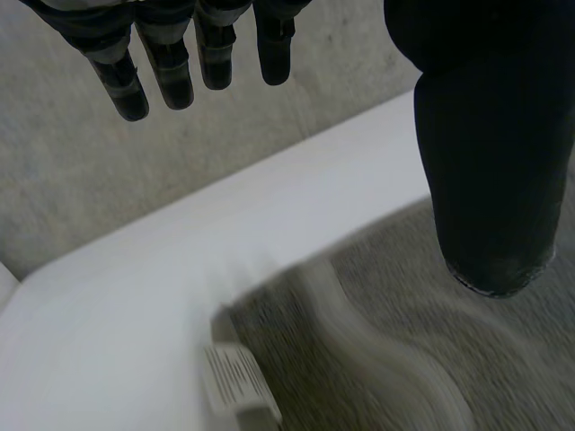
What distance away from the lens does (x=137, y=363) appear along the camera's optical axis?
316 mm

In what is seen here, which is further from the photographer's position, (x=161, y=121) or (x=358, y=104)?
(x=358, y=104)

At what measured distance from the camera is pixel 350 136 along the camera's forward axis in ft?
2.02

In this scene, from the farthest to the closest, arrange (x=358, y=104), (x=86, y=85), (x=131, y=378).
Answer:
(x=358, y=104) → (x=86, y=85) → (x=131, y=378)

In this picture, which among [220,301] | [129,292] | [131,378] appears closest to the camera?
[131,378]

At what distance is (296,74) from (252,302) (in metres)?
0.46

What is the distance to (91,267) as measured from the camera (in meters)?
0.53

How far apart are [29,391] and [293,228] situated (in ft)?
1.02

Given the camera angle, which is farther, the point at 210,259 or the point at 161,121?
the point at 161,121

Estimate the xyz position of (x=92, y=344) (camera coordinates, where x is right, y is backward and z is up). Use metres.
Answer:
(-0.204, -0.364, -0.131)

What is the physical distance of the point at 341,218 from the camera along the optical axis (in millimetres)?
402

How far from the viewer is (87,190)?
58.7 cm

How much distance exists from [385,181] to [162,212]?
386 mm

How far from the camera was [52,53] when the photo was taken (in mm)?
506

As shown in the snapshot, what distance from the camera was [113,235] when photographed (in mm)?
606

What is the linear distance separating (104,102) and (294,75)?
32.2 cm

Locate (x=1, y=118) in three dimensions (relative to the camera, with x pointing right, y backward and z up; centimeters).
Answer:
(-42.1, -51.3, 14.6)

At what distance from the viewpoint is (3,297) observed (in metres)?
0.53

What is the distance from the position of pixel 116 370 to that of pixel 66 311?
0.17 meters

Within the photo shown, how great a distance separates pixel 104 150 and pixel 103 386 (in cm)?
39.6

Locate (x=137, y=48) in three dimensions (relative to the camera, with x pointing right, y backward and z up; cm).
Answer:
(-23.0, -53.5, 26.1)

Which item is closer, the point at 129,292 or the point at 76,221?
the point at 129,292

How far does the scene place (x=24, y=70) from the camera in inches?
19.75
